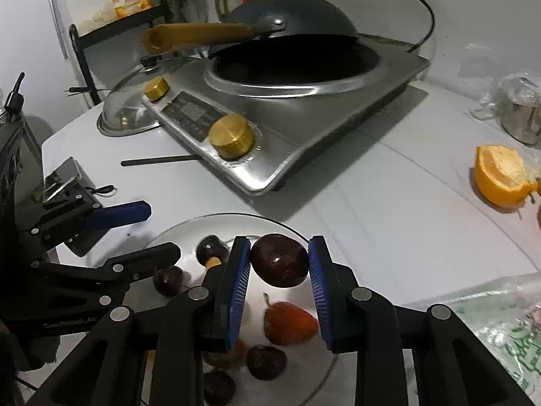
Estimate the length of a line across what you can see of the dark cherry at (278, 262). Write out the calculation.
Real size ~ 2.3 cm
Edge pixels: (270, 285), (289, 237)
Size in pixels = sqrt((289 - 270)**2 + (285 - 237)**2) = 52 px
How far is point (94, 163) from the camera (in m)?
0.388
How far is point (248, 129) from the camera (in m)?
0.231
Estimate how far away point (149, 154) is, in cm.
38.6
